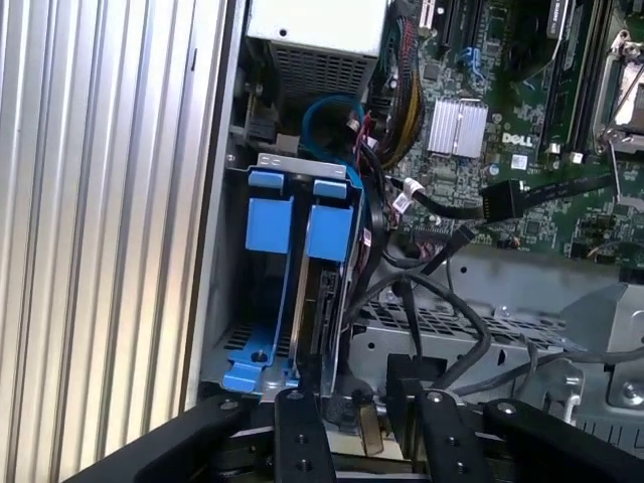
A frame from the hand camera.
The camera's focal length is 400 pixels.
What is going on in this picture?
A black gripper is held over the inside of an open computer, with a green circuit board, tangled cables and blue plastic brackets in a metal case, beside a ridged metal surface.
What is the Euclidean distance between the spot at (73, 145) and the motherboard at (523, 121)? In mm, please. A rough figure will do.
Around 384 millimetres
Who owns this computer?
The photo can't tell me that.
